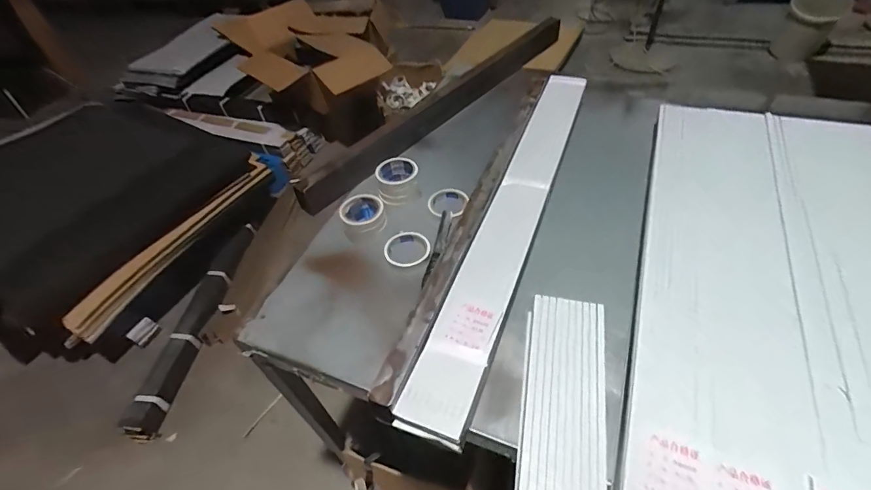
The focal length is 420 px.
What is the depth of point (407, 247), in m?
0.852
